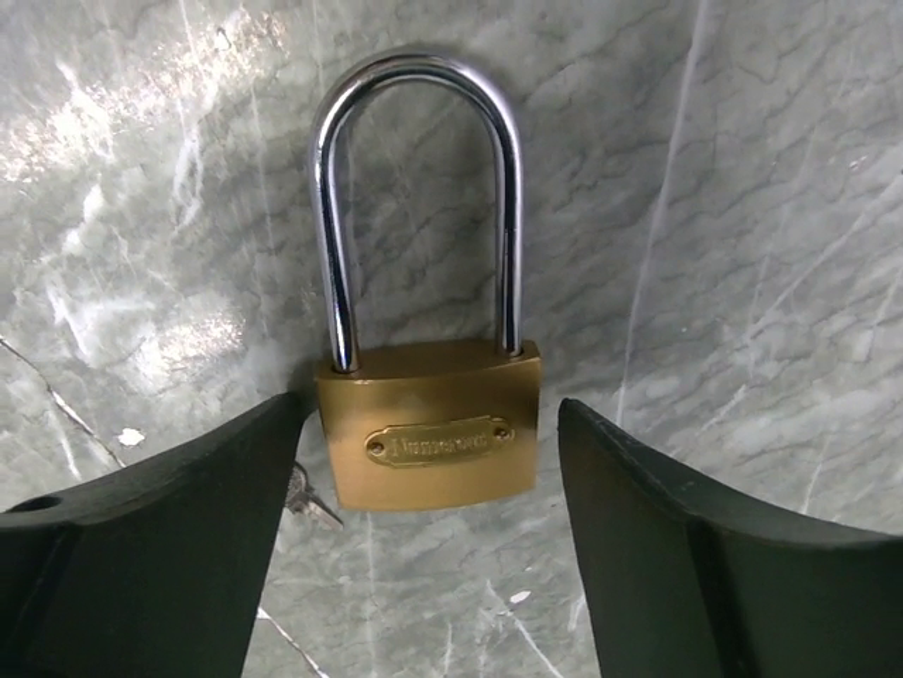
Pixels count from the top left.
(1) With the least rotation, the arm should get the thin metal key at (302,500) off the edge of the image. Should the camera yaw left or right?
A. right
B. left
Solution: A.
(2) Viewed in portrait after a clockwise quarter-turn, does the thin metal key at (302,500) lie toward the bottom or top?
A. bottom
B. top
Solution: B.
